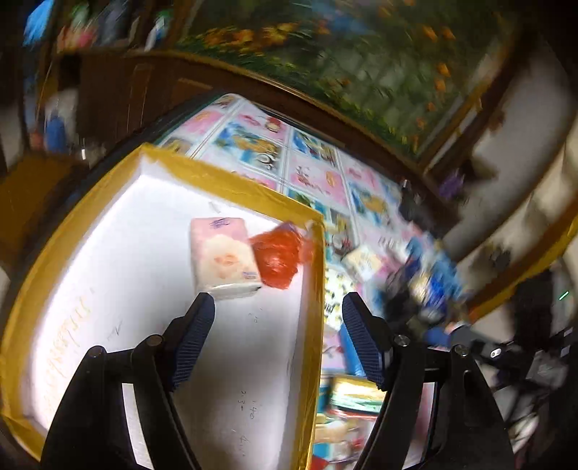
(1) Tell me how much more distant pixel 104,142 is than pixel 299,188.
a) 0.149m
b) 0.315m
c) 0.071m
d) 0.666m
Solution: d)
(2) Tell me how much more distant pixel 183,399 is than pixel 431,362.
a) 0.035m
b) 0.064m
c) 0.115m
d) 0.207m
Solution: b)
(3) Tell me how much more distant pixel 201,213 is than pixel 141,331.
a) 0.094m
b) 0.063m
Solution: a)
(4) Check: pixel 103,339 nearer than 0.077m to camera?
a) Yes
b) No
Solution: b)
